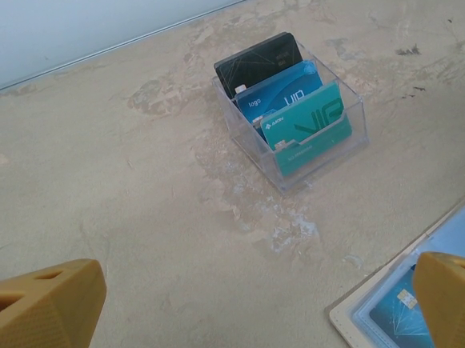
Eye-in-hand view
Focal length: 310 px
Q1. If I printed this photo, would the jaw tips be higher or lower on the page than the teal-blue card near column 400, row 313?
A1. higher

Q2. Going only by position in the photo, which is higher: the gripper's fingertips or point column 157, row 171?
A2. point column 157, row 171

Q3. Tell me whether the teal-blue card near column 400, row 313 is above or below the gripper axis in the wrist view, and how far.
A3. down by 11.1 centimeters

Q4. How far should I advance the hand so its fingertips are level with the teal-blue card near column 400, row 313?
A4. 6.8 centimeters

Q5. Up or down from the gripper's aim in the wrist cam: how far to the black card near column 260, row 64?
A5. up by 1.8 centimeters

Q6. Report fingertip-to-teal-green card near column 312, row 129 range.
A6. 21.2 centimeters

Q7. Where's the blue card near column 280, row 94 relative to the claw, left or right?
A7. right

